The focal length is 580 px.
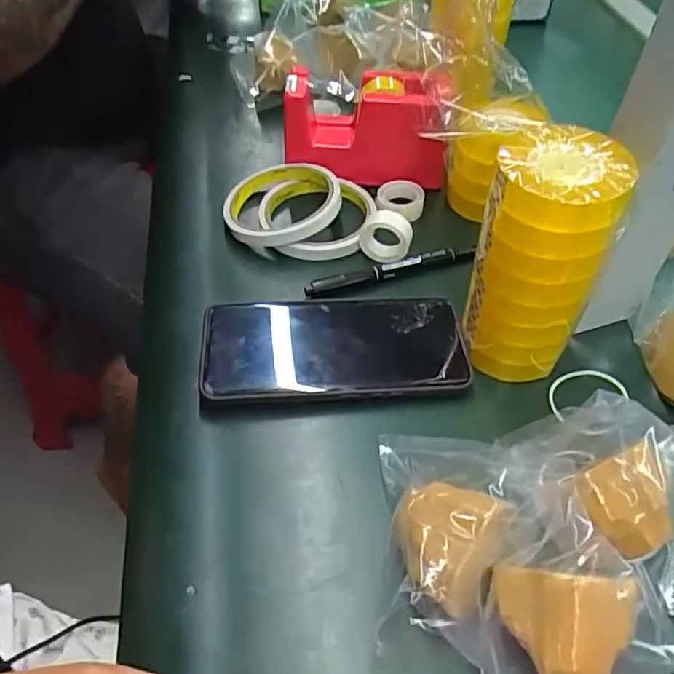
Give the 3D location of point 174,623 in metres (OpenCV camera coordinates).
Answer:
(-0.076, 0.134, 0.272)

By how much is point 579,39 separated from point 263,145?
0.401 meters

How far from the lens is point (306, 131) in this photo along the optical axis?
1.452 ft

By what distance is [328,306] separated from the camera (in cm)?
37.7

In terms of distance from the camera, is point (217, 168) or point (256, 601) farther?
point (217, 168)

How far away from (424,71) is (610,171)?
0.195m

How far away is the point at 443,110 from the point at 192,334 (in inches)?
9.01

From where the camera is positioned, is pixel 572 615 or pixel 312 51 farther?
pixel 312 51

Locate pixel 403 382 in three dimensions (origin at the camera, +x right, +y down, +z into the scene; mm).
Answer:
(39, 27, 344)

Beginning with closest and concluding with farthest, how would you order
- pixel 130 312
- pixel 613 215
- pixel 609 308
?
pixel 613 215 → pixel 609 308 → pixel 130 312

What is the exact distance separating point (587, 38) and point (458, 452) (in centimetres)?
57.3

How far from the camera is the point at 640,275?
33.5 centimetres

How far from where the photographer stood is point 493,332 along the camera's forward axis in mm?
334

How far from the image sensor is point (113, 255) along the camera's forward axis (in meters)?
0.678

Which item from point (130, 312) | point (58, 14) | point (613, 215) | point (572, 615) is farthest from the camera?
point (130, 312)

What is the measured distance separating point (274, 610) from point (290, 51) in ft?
1.473

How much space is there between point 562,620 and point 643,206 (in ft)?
0.651

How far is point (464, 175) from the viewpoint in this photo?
432 mm

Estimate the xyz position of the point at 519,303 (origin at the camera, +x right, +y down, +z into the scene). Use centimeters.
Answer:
(9.7, -1.8, 30.8)

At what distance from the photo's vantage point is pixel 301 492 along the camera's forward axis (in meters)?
0.312

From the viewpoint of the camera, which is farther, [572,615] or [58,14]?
[58,14]

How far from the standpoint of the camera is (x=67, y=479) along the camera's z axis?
103.7 centimetres

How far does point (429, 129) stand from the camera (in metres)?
0.400
